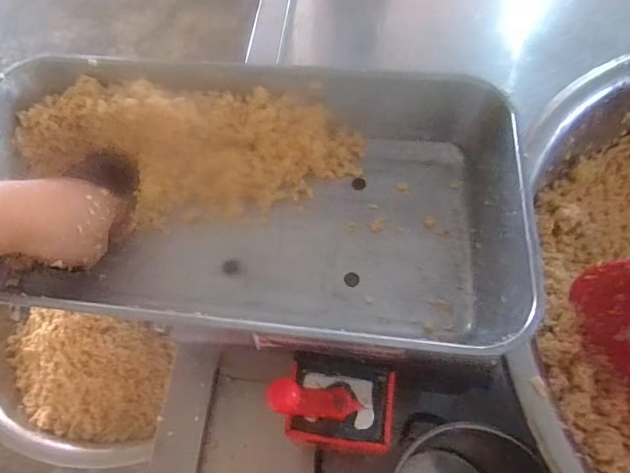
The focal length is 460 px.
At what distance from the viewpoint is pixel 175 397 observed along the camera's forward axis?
495mm

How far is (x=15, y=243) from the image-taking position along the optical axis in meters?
0.27

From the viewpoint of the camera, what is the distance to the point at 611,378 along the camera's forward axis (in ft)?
1.42

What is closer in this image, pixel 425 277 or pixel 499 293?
pixel 499 293

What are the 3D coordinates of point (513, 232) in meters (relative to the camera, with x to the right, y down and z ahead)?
(0.123, -0.003, 0.290)

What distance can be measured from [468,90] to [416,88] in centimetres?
3.8

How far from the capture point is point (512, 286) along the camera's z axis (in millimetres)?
280

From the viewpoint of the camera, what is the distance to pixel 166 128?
349 mm

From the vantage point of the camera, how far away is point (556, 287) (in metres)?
0.45

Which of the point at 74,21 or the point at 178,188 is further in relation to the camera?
the point at 74,21

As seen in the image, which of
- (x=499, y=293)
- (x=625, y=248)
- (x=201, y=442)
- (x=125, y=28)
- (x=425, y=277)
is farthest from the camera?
(x=125, y=28)

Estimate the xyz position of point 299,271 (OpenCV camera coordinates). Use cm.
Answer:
(-1.1, 2.5, 34.0)

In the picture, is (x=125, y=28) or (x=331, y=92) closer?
(x=331, y=92)

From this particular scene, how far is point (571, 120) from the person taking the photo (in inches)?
18.34

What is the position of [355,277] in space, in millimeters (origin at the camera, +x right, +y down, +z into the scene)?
(29, 29, 334)

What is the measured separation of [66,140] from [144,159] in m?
0.07

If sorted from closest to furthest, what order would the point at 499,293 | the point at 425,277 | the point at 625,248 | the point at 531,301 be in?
the point at 531,301 < the point at 499,293 < the point at 425,277 < the point at 625,248

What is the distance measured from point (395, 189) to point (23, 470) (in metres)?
1.32

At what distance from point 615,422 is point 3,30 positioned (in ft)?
8.14

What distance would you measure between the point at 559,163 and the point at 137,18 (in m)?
2.02

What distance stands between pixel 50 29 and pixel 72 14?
131 mm

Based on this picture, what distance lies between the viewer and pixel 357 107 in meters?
0.37

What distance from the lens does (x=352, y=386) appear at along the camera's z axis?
0.35 meters
